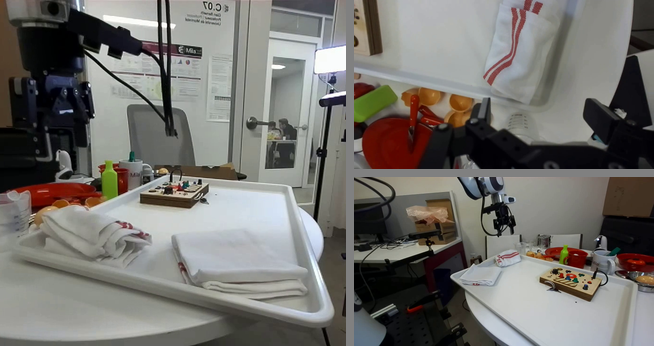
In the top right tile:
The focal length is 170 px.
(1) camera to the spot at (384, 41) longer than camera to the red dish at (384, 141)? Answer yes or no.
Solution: no
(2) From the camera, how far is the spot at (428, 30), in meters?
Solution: Roughly 0.315 m.
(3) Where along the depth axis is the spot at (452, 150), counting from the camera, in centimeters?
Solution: It's roughly 10.0 cm from the lens.
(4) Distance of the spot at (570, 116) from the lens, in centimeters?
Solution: Its depth is about 34.4 cm.
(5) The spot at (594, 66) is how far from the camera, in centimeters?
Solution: It's roughly 30.0 cm from the lens.
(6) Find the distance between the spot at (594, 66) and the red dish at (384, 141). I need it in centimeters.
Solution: ~52.6 cm
